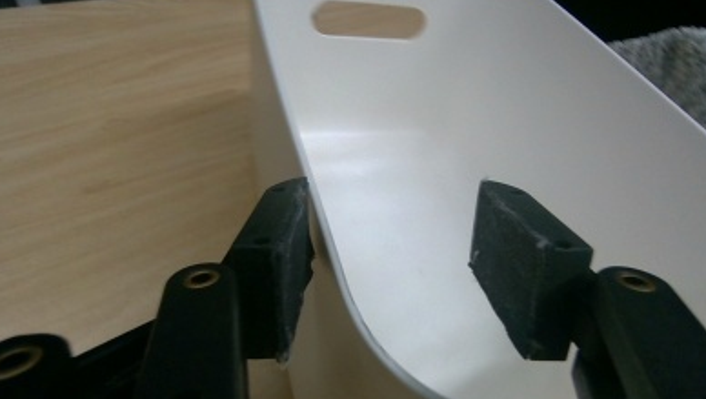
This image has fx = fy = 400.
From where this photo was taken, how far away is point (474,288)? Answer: I'd estimate 257mm.
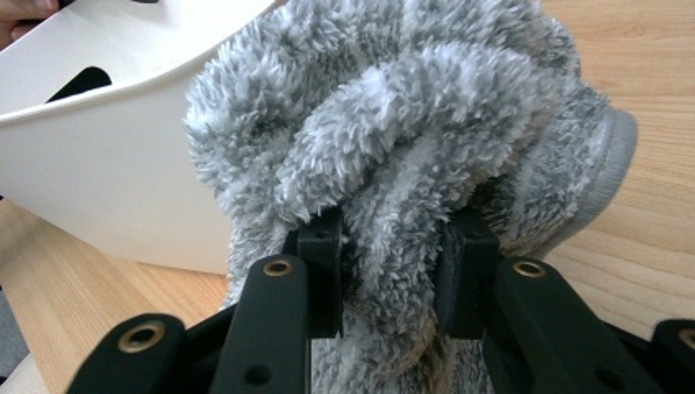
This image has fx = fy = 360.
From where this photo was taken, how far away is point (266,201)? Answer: I'd estimate 85mm.
